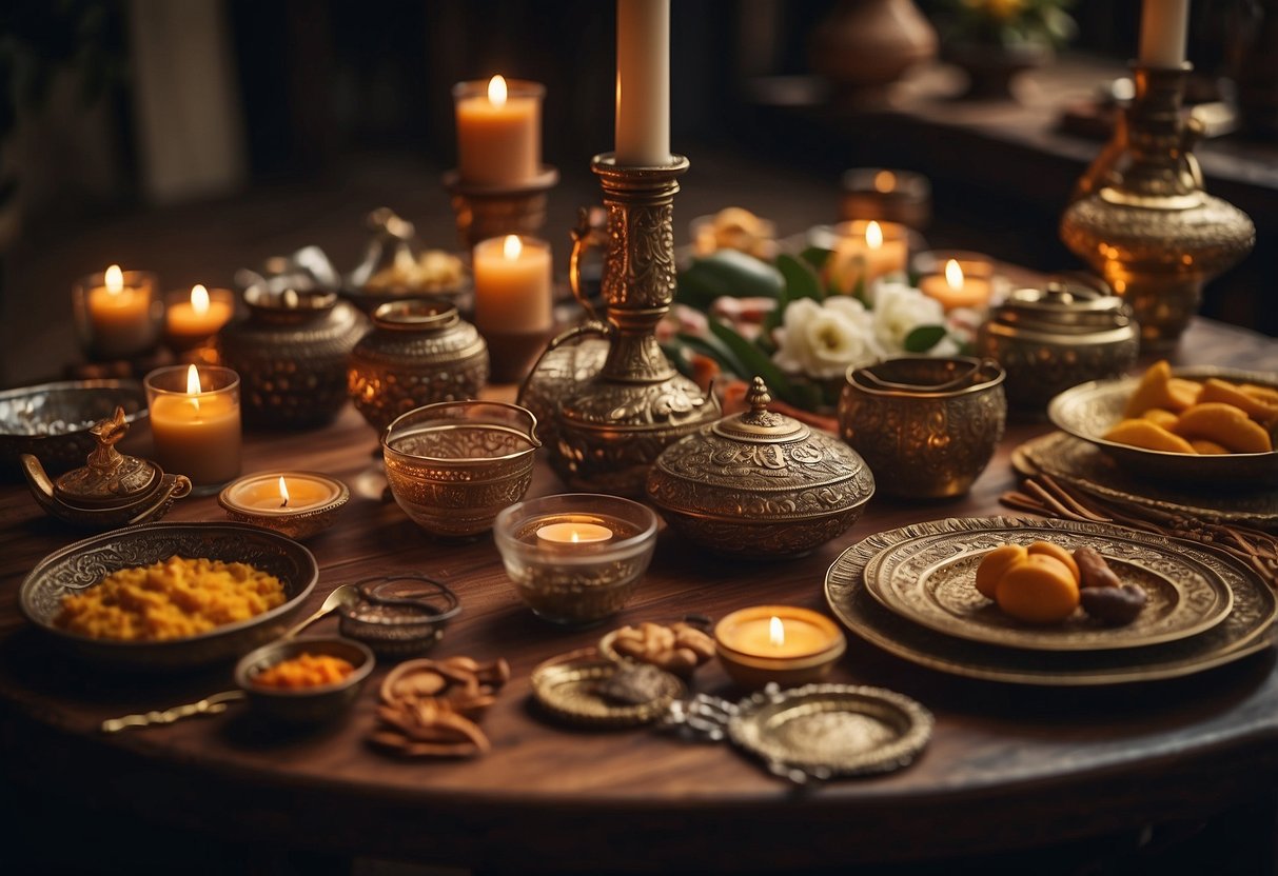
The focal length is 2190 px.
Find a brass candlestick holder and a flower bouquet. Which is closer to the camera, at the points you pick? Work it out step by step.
Brass candlestick holder: at (634, 358), depth ≈ 152.4 cm
Flower bouquet: at (799, 325), depth ≈ 172.4 cm
Comparison: 152.4 < 172.4
Closer: brass candlestick holder
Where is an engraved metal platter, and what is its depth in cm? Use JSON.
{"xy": [978, 618], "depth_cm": 132.0}
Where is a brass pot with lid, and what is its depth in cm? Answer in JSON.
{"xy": [761, 484], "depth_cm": 141.3}
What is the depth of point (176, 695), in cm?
126.8
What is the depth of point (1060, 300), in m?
1.753
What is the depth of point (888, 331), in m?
1.763
